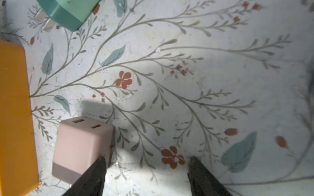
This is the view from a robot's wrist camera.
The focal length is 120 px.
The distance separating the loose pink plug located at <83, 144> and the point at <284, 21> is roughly 16.4cm.
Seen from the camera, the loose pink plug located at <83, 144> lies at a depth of 8.6cm.
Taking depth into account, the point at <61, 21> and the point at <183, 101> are 12.0cm apart.
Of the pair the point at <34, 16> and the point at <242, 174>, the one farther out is the point at <34, 16>.
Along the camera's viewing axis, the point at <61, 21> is 9.2cm out.
